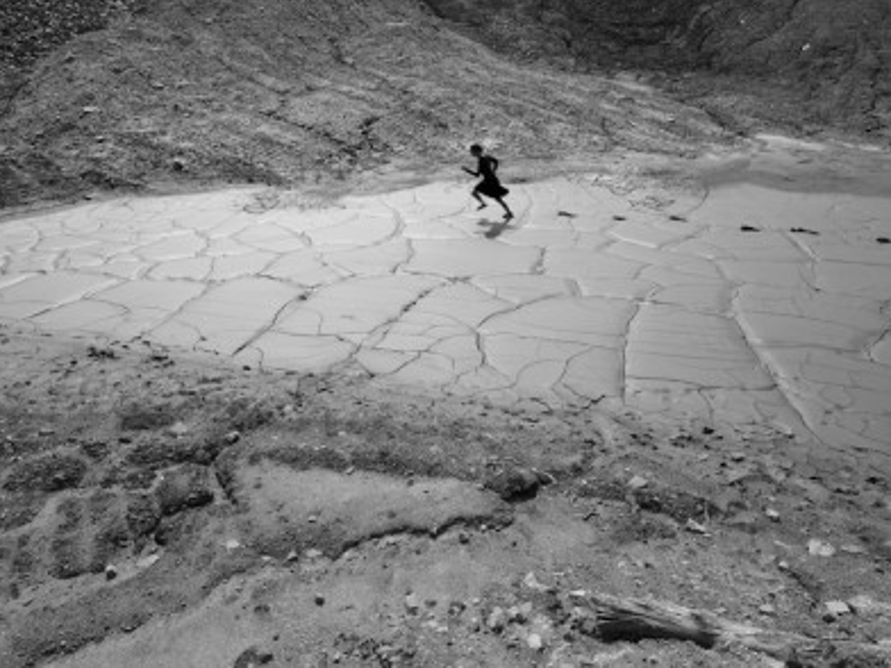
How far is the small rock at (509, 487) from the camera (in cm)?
433.2
